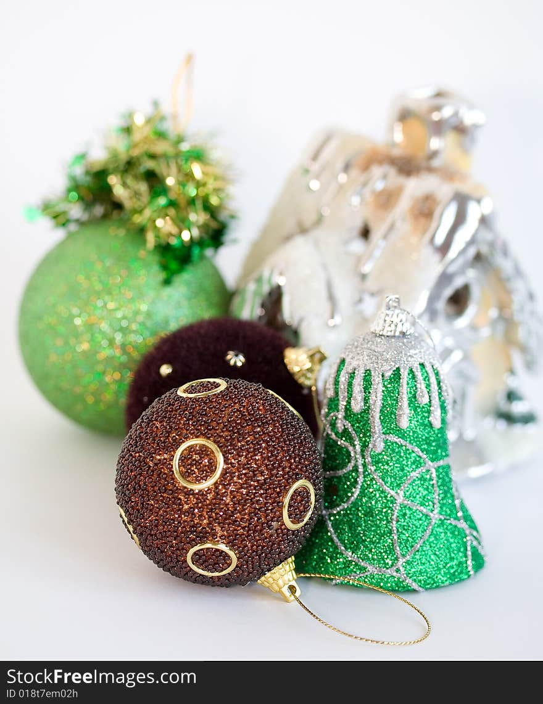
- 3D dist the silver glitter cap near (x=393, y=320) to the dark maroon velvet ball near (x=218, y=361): 0.059 m
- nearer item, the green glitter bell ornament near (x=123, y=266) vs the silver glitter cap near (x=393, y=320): The silver glitter cap
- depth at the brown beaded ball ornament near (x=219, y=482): 0.366 m
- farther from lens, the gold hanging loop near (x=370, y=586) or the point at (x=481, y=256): The point at (x=481, y=256)
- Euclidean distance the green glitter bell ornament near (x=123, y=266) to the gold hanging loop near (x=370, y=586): 0.157 m
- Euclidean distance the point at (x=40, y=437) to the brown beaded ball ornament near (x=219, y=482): 0.180 m
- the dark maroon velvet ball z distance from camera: 0.418 m
